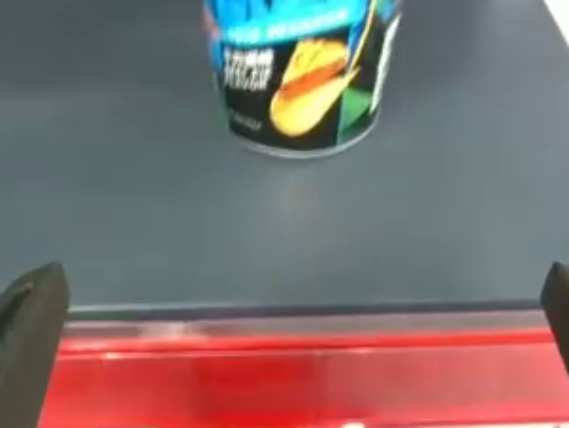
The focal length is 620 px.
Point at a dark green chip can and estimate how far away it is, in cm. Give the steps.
Pixel: (306, 51)
Edge pixels: (213, 62), (387, 62)
Span in the image = 387 - 213 = 174 px
Real span ≈ 6.4 cm
Depth = focal length * real span / span in the image = 620 * 6.4 / 174 = 22.8 cm
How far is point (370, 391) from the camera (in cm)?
22.7
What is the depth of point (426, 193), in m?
0.238
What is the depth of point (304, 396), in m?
0.228
